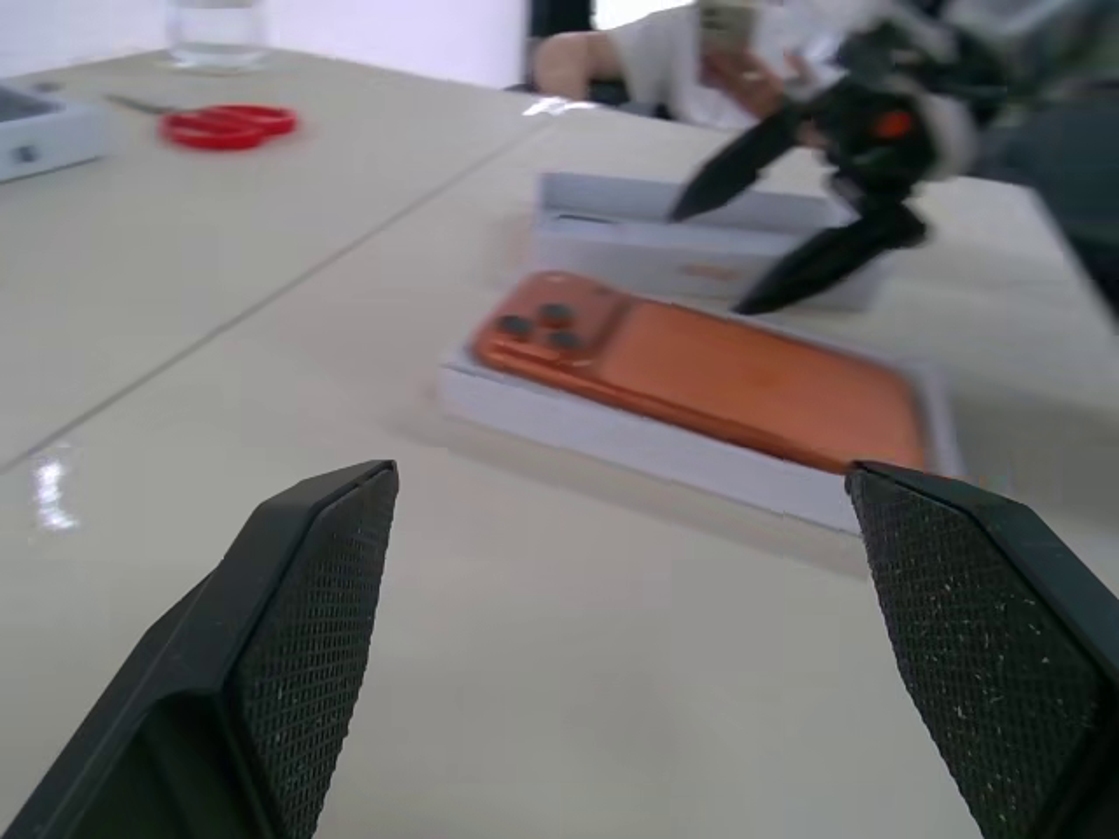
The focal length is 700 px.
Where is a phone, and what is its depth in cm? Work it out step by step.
Pixel: (736, 383)
Opposite edges: (497, 308), (924, 440)
Span in the image = √((924 − 497)² + (440 − 308)²) = 447 px
True span ≈ 15.6 cm
Distance from the camera = focal length × true span ÷ span in the image = 700 × 15.6 ÷ 447 = 24.4 cm
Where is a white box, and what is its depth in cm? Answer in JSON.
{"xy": [604, 228], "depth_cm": 37.9}
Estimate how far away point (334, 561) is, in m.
0.077
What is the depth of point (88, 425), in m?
0.232
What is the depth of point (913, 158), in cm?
27.8
